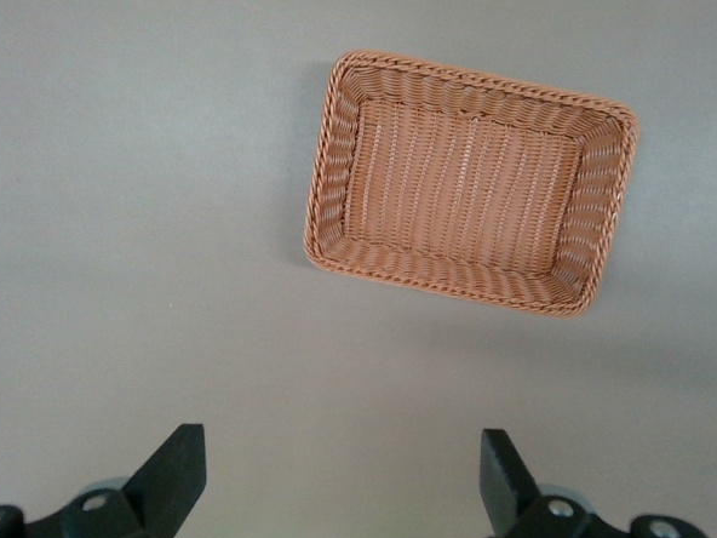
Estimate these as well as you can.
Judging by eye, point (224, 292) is 24.3 inches from the camera.
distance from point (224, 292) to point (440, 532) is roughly 17.8 inches
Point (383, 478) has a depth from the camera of 25.4 inches.
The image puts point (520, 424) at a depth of 24.6 inches.
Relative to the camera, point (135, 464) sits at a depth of 26.1 inches.
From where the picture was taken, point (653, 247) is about 22.9 inches away.
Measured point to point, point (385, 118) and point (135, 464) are 22.9 inches apart.
